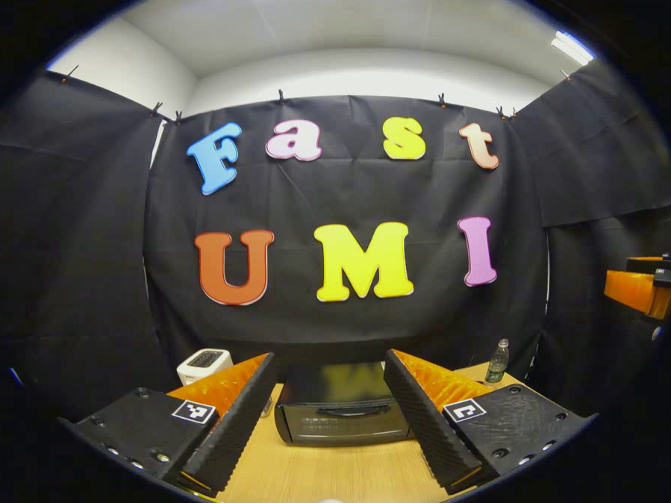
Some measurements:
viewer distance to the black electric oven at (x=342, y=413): 12 inches.
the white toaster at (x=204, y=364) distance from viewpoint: 20 inches.
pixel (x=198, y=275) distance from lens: 29 inches.
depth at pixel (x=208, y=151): 30 inches.
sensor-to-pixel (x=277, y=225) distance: 30 inches.
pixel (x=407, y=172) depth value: 31 inches.
